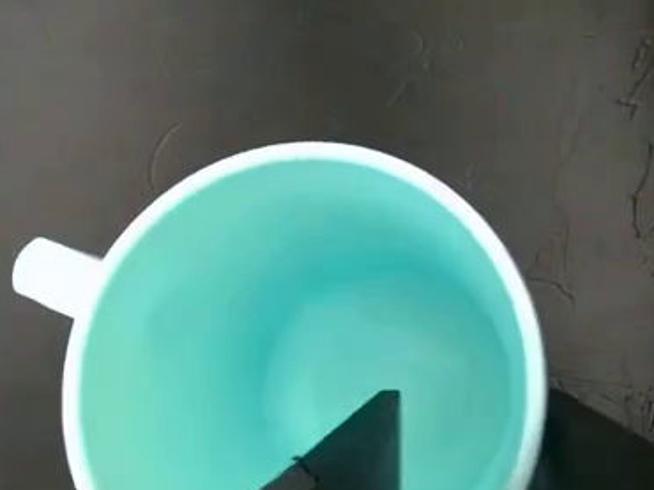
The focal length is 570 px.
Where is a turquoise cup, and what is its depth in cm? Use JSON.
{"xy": [308, 285], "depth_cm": 15.3}
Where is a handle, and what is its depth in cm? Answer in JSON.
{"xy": [57, 273], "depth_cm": 12.5}
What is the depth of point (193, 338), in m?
0.128
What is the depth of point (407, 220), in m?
0.120
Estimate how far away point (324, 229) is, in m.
0.131
